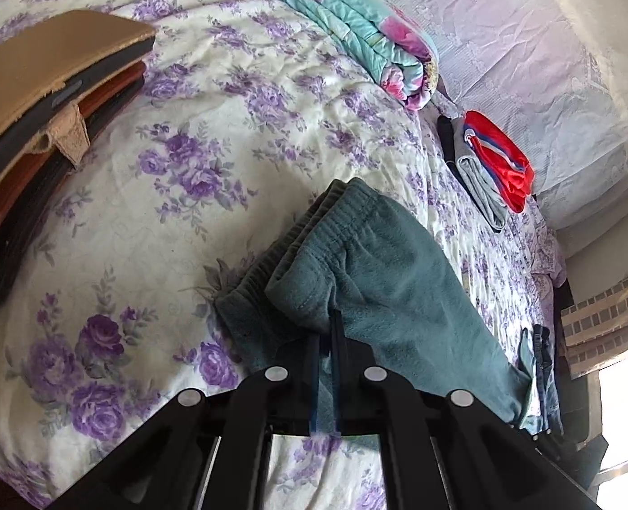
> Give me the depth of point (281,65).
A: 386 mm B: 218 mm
B
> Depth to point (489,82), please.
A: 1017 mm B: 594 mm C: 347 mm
B
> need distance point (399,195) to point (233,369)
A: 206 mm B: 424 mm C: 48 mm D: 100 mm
A
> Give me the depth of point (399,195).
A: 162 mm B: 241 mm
B
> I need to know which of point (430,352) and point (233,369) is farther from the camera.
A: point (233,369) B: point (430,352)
B
